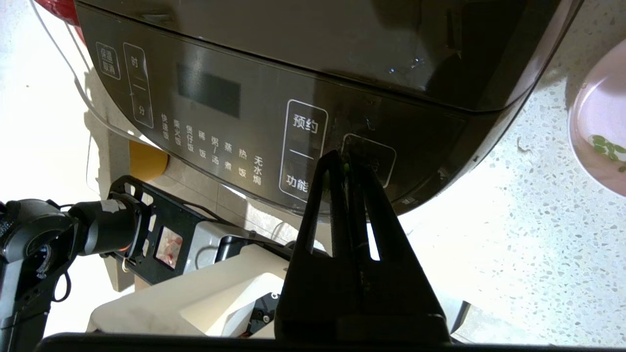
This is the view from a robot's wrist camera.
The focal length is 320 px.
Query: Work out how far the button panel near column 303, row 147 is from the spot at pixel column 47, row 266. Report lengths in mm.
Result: 480 millimetres
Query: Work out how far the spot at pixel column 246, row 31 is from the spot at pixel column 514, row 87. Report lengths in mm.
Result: 97 millimetres
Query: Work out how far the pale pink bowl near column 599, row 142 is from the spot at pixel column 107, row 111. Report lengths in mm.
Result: 662 millimetres
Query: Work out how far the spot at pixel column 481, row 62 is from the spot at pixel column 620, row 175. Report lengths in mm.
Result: 227 millimetres
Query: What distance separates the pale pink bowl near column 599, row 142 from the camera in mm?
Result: 238 millimetres
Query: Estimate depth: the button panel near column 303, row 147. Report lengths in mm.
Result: 137 millimetres
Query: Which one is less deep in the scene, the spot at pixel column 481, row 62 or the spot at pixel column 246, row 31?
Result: the spot at pixel column 481, row 62
